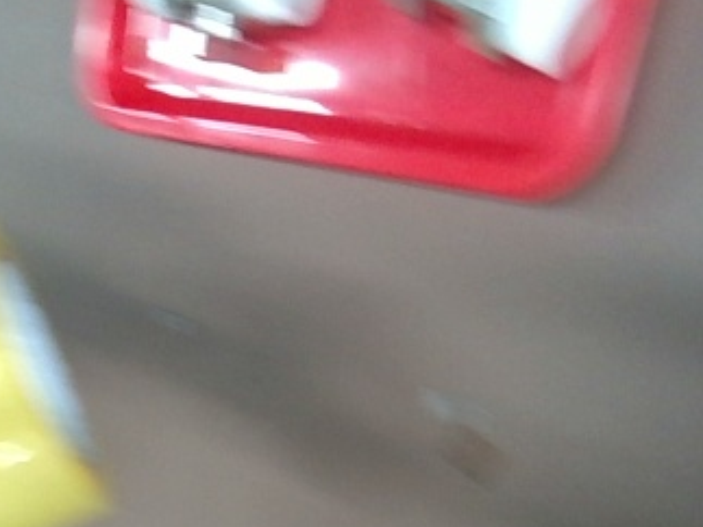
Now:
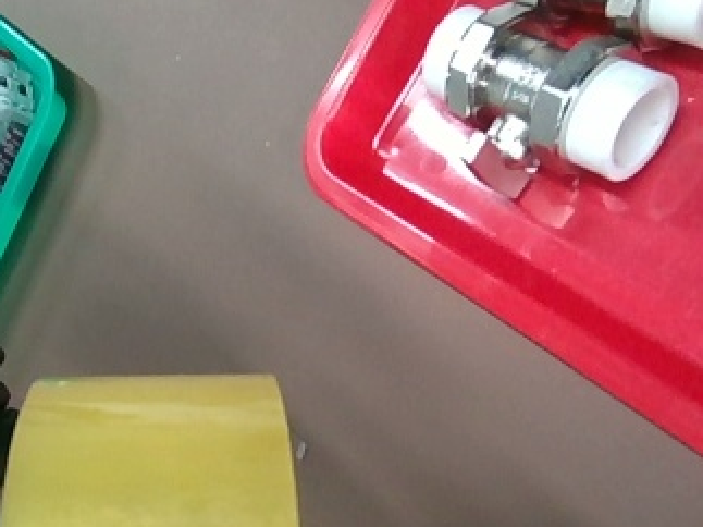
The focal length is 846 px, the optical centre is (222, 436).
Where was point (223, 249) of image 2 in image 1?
[67, 205]
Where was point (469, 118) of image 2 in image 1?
[181, 22]
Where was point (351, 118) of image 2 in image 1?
[109, 60]
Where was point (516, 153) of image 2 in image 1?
[231, 35]
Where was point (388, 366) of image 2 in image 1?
[213, 232]
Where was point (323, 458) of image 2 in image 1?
[199, 324]
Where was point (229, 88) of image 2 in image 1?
[20, 79]
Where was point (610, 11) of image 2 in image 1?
out of view
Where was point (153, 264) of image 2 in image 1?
[23, 243]
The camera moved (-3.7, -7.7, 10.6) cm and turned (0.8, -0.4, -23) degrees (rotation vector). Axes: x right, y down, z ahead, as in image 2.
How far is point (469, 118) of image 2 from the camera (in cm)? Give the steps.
Match in image 1: (181, 22)
Lens distortion: small
With the camera's turn undone = (181, 22) rotated by (-0.8, 0.4, 23) degrees = (349, 54)
Parallax in x = 349 - 469 = -120 px
Pixels from centre = 349 - 222 = 127 px
Depth = (focal length * move right - pixels from centre * move ahead) / parallax = (846 * (-3.7) - 127 * 10.6) / (-120) = (-3130.2 - 1346.2) / (-120) = -4476.4 / (-120) = 37.3 cm
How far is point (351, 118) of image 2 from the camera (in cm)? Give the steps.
Match in image 1: (109, 60)
Lens distortion: small
With the camera's turn undone = (109, 60) rotated by (-0.8, 0.4, 23) degrees = (268, 61)
Parallax in x = 268 - 351 = -83 px
Pixels from centre = 268 - 222 = 46 px
Depth = (focal length * move right - pixels from centre * move ahead) / parallax = (846 * (-3.7) - 46 * 10.6) / (-83) = (-3130.2 - 487.6) / (-83) = -3617.8 / (-83) = 43.6 cm
